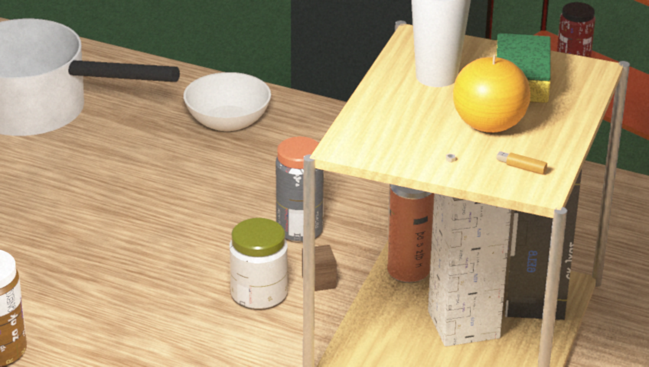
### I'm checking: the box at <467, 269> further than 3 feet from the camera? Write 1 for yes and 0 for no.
1

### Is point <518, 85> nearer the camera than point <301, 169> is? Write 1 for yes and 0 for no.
1

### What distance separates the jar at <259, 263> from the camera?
about 6.6 feet

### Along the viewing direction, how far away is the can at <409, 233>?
about 6.7 feet

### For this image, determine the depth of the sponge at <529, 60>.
about 6.1 feet

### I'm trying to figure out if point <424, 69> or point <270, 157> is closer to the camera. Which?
point <424, 69>

